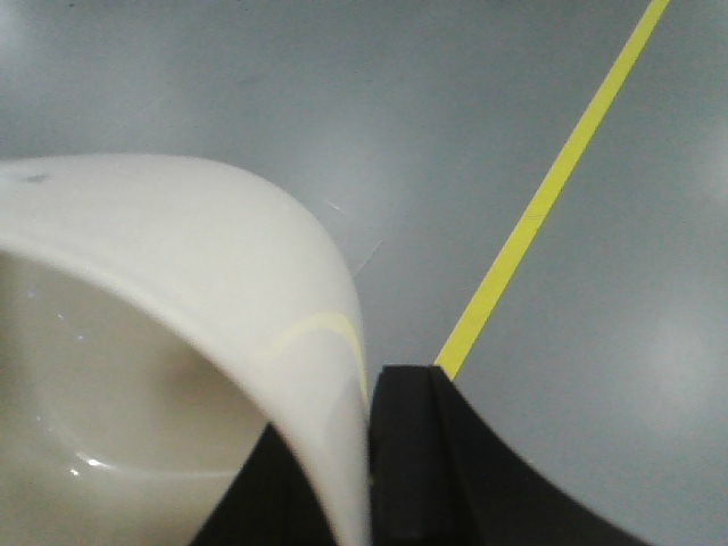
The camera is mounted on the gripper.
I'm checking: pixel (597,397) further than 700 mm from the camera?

Yes.

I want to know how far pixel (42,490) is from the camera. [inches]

6.2 in.

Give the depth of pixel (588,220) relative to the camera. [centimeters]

141.6 cm.

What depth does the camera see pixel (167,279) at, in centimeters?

8.6 cm.

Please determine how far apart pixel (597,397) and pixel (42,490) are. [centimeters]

118.9 cm.

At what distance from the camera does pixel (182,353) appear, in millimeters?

165 mm.

